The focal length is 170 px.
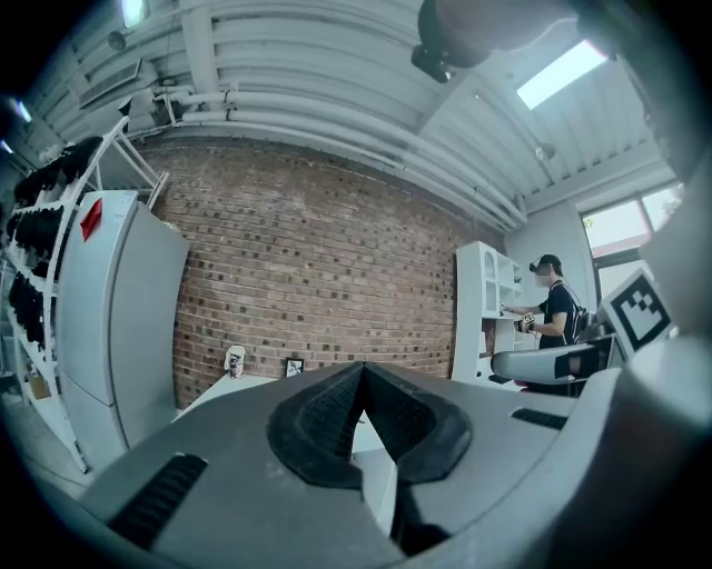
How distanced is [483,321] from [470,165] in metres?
1.55

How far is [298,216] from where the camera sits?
1080 mm

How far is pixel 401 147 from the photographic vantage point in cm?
115.3

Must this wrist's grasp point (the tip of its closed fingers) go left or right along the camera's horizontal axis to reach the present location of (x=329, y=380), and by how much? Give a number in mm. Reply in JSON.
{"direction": "left", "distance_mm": 24}

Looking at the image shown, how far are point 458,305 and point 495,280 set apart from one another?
40.6 cm

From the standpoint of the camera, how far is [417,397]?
2.48 inches

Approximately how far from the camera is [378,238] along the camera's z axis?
4.147 feet

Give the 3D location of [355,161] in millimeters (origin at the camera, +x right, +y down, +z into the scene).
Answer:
(-34, -1081, 1319)

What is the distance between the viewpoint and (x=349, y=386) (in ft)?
0.29

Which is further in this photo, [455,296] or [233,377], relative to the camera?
[455,296]

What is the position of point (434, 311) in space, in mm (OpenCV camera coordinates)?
(636, 255, 1341)

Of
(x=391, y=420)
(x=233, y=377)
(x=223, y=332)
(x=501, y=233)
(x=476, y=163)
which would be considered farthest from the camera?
(x=501, y=233)

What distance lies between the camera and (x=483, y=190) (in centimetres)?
140.1

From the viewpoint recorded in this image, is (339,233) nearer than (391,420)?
No

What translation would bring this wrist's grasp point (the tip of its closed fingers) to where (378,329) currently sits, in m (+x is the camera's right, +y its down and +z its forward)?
(0.130, 0.285, 1.045)

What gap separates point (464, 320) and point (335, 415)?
60.00 inches

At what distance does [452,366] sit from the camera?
1330 mm

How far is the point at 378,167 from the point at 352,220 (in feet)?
2.21

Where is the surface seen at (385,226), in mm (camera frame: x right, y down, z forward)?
(211, -448, 1303)

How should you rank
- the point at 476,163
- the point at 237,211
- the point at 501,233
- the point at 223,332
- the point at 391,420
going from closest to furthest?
the point at 391,420
the point at 223,332
the point at 237,211
the point at 476,163
the point at 501,233

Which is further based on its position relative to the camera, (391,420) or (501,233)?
(501,233)

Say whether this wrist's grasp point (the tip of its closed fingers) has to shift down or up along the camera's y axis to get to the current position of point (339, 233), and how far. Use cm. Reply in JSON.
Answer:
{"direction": "up", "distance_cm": 39.4}

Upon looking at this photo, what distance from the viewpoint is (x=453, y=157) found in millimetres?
1157

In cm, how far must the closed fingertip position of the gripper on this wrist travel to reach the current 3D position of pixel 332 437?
5.5

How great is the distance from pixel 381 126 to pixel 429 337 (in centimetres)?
170.8

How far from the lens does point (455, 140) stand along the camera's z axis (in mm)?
1022

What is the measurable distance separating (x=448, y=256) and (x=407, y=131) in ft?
3.76
